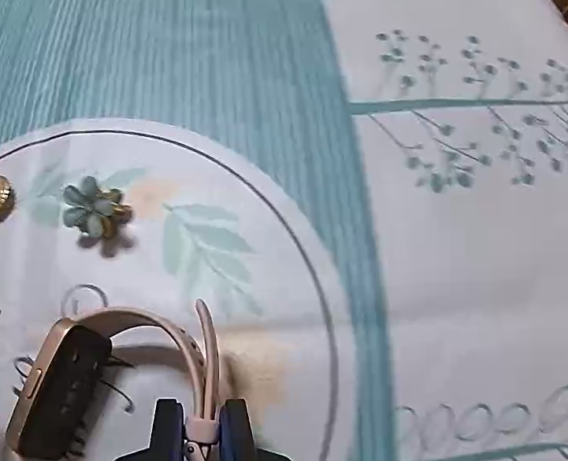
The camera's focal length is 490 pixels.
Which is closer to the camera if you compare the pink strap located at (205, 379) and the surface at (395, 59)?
The pink strap located at (205, 379).

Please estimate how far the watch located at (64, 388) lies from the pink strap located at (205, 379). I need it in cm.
Around 4.2 cm.

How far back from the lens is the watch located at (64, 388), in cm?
Around 12.5 cm.

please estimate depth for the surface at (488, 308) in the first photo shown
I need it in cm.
Around 14.8 cm.

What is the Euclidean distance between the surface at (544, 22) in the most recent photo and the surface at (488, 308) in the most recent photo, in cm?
Around 16.4 cm.

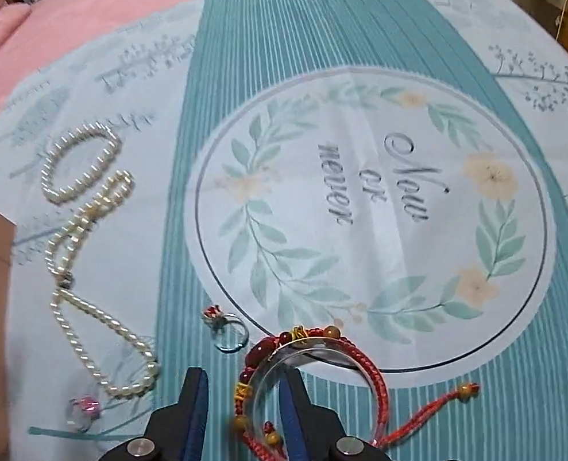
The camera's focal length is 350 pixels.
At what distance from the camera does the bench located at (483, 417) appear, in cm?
Around 11.4 cm.

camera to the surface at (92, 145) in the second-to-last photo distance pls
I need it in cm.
Around 17.9 cm.

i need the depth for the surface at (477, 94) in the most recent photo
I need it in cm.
Around 20.5 cm.

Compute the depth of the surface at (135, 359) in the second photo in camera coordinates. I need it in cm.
Around 14.9 cm.

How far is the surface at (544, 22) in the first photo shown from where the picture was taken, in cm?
Around 21.0 cm.

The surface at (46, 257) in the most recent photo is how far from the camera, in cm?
Around 19.2 cm.

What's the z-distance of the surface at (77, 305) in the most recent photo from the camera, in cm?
Around 16.7 cm.

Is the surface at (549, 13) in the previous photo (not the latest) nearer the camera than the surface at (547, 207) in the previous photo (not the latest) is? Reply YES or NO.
NO.

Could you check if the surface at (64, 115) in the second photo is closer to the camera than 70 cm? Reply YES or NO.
YES.

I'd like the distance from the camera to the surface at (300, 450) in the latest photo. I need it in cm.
Around 7.5 cm.

